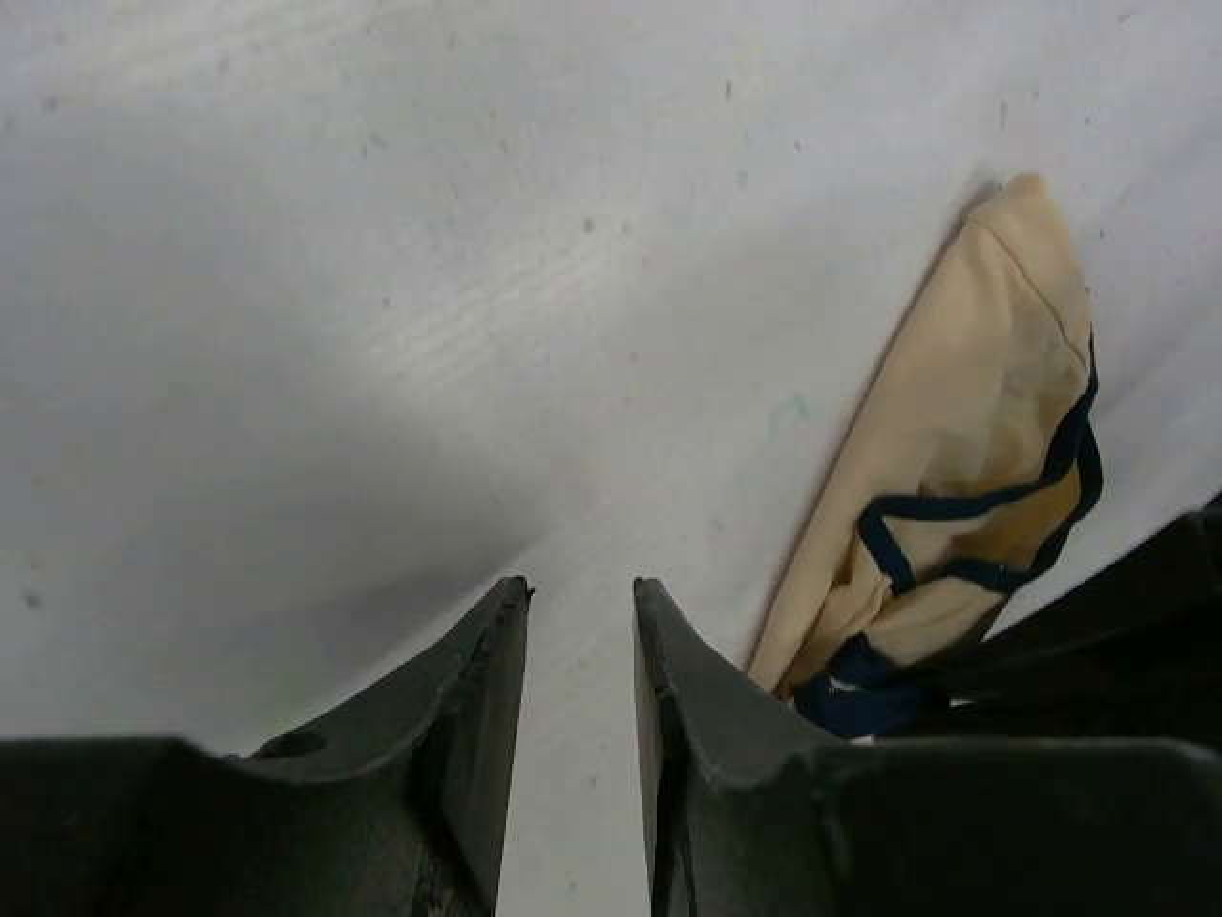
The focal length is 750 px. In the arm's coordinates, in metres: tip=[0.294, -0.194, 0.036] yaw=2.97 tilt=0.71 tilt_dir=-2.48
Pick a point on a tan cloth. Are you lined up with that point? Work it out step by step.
Tan cloth: pixel (986, 367)
Spot straight below the gripper: (531, 542)
Offset right in the image ≈ 0.141 m
Offset up in the image ≈ 0.029 m
Image right, in the arm's axes = (cos(yaw), sin(yaw)) = (cos(2.97), sin(2.97)) = (-0.985, 0.171)
Image up, in the arm's axes = (-sin(yaw), cos(yaw)) = (-0.171, -0.985)
Move = offset right × image right + offset up × image up = 0.141 × (-0.985, 0.171) + 0.029 × (-0.171, -0.985) = (-0.144, -0.004) m
Target = tip + move = (0.294, -0.194) + (-0.144, -0.004) = (0.150, -0.198) m
Distance to move = √((-0.144)² + (-0.004)²) = 0.144 m
Lined up (within 0.02 m)? 0.144 ≥ 0.02, so no
